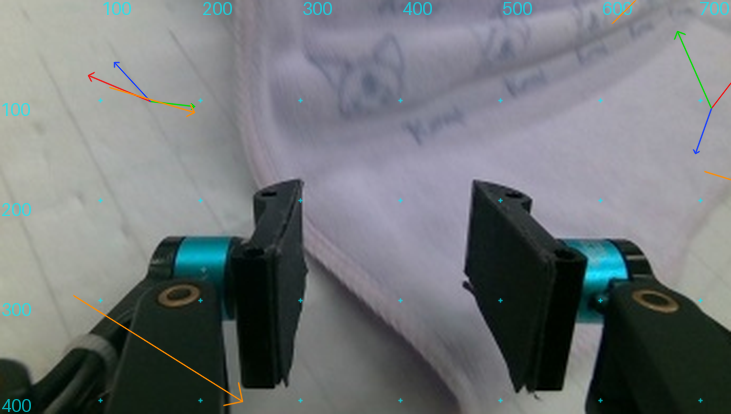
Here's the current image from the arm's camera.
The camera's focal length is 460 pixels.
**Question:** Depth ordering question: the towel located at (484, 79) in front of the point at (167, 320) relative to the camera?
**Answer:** No.

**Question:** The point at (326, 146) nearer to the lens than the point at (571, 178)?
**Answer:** Yes.

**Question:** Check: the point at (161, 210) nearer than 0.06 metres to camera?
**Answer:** No.

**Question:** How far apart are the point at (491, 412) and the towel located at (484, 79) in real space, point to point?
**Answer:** About 0.122 metres, straight-line.

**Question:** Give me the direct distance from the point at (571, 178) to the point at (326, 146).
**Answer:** My estimate is 0.097 metres.

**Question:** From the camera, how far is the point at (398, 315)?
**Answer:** I'd say 0.104 metres.

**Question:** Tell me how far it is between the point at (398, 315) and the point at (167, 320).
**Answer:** About 0.056 metres, straight-line.

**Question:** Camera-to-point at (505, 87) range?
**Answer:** I'd estimate 0.186 metres.

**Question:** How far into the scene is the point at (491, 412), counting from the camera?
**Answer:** Its depth is about 0.113 metres.

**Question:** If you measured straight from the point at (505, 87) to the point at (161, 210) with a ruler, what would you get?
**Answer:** 0.139 metres

